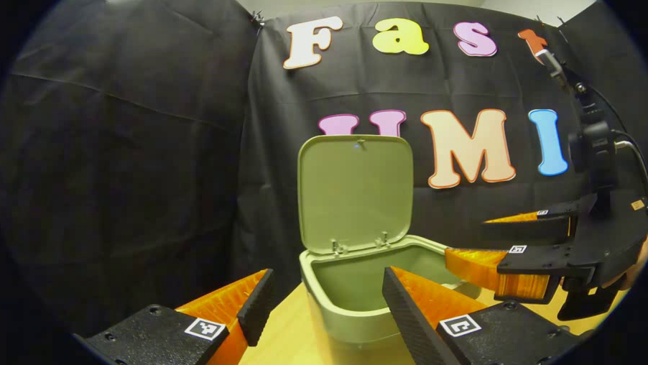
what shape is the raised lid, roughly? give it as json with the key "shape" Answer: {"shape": "rounded square"}
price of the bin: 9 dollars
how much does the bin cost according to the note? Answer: The bin costs 9 dollars.
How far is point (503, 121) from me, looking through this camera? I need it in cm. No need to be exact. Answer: 61
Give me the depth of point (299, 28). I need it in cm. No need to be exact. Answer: 83
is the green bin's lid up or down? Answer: up, wide open
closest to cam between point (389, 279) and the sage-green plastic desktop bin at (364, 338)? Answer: point (389, 279)
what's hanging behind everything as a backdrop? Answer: There's a black cloth hung up behind everything, with colorful letters on it.
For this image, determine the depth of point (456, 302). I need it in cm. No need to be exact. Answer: 9
